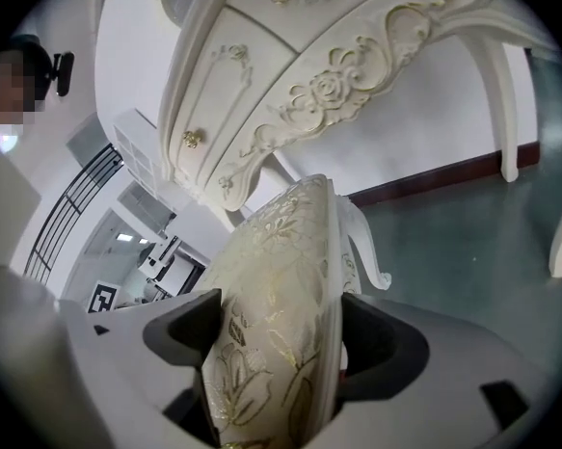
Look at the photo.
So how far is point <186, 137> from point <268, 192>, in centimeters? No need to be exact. around 85 cm
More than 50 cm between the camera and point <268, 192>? yes
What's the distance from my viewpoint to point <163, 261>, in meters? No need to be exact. around 0.88 m
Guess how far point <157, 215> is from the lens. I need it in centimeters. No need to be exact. around 408 cm
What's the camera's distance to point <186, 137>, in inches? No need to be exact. around 8 in
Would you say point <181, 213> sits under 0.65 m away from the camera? no
